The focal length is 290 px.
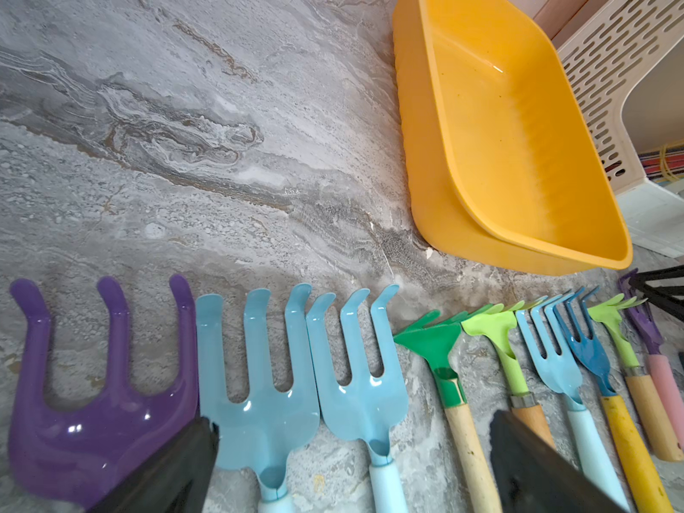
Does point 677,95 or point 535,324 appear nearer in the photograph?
point 535,324

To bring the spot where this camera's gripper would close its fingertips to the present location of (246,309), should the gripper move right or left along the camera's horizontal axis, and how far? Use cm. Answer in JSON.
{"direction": "left", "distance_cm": 6.1}

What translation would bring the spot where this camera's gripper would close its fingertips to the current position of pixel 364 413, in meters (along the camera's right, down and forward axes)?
(0.011, 0.041, 0.087)

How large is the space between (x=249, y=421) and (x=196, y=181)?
0.480ft

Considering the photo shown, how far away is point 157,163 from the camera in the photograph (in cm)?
19.4

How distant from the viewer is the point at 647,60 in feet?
1.095

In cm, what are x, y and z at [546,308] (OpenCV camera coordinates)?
(21.5, 5.1, 29.5)

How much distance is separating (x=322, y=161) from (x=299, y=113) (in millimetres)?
49

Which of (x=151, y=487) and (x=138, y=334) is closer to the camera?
(x=151, y=487)

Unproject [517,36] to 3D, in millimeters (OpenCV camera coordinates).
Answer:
(240, -282, 391)

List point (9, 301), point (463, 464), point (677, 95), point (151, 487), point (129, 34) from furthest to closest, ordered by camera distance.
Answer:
point (677, 95) → point (129, 34) → point (463, 464) → point (9, 301) → point (151, 487)

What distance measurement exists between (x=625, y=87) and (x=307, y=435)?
19.94 inches

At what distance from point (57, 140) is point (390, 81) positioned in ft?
0.974

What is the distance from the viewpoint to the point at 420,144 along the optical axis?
246 mm

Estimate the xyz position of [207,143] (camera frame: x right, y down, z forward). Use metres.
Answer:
(-0.097, -0.076, 0.213)

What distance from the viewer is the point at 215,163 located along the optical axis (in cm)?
21.0

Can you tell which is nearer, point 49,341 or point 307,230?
point 49,341

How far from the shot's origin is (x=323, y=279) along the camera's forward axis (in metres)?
0.211

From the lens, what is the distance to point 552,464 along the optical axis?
67 mm

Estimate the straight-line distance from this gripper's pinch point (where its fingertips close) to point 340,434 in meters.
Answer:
0.091

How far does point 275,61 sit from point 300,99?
0.042 metres

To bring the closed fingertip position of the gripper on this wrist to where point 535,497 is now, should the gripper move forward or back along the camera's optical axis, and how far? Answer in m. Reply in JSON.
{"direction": "back", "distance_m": 0.023}

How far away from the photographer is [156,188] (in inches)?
7.39

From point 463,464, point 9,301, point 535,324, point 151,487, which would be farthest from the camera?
point 535,324

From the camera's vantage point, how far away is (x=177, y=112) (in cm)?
21.2

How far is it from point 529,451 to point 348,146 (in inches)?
9.66

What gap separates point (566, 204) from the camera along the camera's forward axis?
1.061 ft
